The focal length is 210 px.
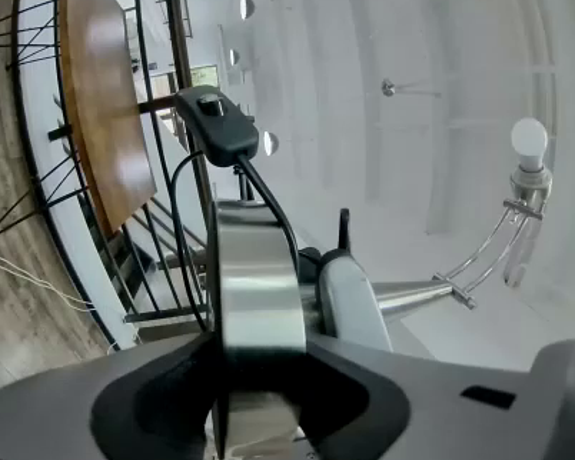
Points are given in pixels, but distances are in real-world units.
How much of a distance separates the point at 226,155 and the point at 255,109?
8153 millimetres

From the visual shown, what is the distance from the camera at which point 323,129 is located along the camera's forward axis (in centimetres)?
470.2

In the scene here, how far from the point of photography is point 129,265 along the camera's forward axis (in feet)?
7.09

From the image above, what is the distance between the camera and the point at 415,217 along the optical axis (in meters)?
3.15

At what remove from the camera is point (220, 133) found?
143mm

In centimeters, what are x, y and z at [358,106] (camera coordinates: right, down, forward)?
(134.5, -222.3, 362.6)

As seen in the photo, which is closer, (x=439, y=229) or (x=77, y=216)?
(x=77, y=216)

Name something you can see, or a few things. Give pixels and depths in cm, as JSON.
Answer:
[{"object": "small switch box", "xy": [218, 122], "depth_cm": 14.7}]

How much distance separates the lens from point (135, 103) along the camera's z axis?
0.81 meters

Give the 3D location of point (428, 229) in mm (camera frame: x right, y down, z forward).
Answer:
(2050, -10, 2965)

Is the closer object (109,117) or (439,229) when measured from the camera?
(109,117)

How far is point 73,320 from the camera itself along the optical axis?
91.1cm

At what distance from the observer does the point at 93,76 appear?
433mm

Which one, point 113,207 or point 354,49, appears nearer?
point 113,207

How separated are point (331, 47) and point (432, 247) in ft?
13.56

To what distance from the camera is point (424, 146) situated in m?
2.73

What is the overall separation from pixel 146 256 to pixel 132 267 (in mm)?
395

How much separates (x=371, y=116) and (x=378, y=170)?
3.077ft
